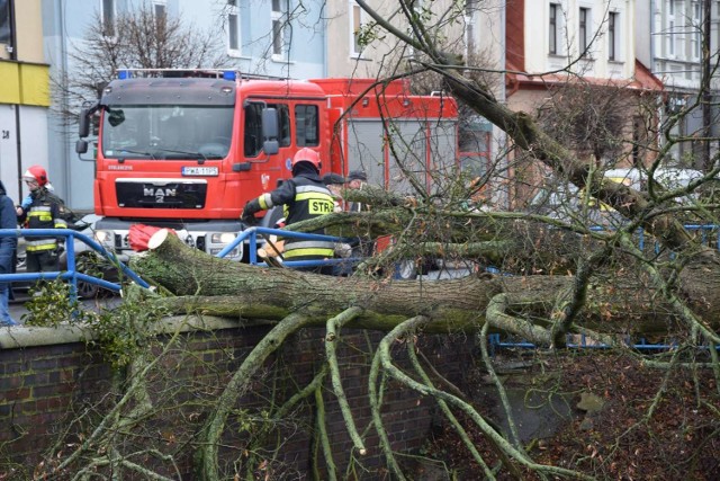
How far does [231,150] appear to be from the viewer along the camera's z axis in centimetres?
2178

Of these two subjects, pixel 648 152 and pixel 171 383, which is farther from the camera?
pixel 648 152

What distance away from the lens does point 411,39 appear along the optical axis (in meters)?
12.4

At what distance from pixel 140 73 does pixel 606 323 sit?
14.6 m

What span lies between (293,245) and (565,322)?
440cm

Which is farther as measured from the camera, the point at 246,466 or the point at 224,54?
the point at 224,54

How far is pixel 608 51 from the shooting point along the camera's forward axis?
53577 mm

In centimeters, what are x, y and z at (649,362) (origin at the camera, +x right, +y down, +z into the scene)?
(174, 73, 1032)

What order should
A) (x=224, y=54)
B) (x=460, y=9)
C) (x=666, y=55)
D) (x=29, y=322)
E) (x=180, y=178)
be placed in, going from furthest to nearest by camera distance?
(x=666, y=55) → (x=224, y=54) → (x=180, y=178) → (x=460, y=9) → (x=29, y=322)

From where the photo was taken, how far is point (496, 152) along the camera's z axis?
566 inches

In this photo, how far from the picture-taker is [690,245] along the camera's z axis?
37.9ft

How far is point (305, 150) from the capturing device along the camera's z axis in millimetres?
15303

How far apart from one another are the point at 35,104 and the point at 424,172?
23.5 metres

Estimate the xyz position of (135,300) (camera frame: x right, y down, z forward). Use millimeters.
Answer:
(-1434, 381, 10960)

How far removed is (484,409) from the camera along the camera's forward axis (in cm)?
1546

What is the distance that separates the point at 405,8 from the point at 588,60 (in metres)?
3.36

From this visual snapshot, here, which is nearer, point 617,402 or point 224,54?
point 617,402

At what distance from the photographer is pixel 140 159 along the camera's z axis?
867 inches

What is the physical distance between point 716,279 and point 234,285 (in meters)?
3.41

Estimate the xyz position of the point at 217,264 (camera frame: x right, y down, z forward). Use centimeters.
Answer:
(-103, 17, 1242)

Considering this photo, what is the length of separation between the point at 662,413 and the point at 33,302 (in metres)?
6.28

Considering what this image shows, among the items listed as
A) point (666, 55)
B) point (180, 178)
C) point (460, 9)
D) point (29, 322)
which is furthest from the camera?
point (666, 55)

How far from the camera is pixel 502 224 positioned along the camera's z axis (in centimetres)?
1277
